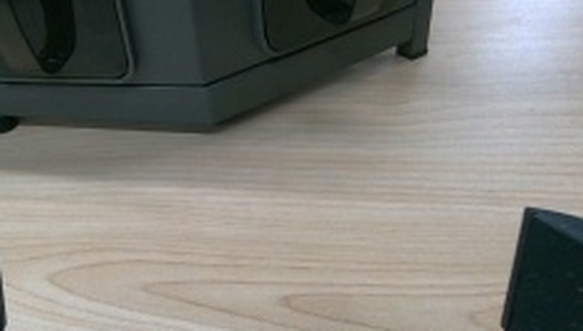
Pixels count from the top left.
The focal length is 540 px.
Estimate the distance from the camera to point [208, 139]. A rough figure will do. Tell me briefly.
Answer:
0.25 m from the camera.
Next, the distance between point [40, 176] and point [208, 139]. A rough figure will do. Tell me briefly.
Answer:
My estimate is 0.08 m.
i need the depth for point [1, 142]
A rough figure will do. Tell me briefly.
Answer:
It's 0.25 m away.
Estimate the true distance between point [327, 218] and point [468, 213]. A rough figure will do. Tell me briefly.
Answer:
That's roughly 0.05 m.
What distance separates point [327, 218] from the camera? A rough figure will do. Tell me briefly.
Answer:
It's 0.21 m away.
please estimate depth for point [500, 211]
A rough figure will do. Tell me briefly.
Answer:
Maybe 0.21 m.
Tell me the distance from the camera to point [16, 154]. A rough figure will do. Tell me briefly.
Answer:
That's 0.24 m.
